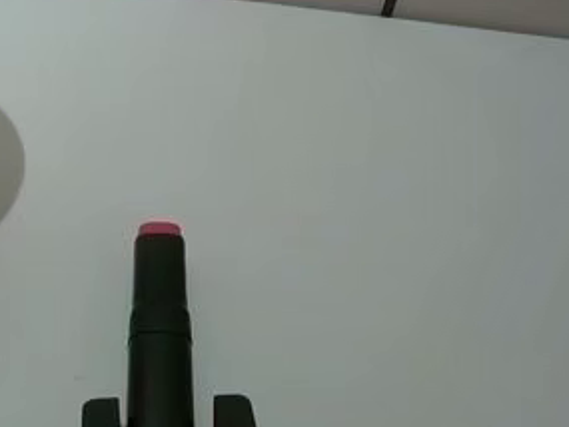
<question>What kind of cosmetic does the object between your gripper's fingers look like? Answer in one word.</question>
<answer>Lipstick</answer>
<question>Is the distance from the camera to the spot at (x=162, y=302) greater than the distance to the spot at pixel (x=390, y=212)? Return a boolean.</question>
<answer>false</answer>
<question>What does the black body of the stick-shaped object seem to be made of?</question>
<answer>It seems to be made of smooth black plastic.</answer>
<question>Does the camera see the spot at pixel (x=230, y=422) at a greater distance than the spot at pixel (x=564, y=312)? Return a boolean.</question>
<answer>false</answer>
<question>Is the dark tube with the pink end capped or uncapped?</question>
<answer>Uncapped, pink tip showing</answer>
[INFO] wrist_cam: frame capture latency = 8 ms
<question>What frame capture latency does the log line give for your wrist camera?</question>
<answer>8 ms</answer>
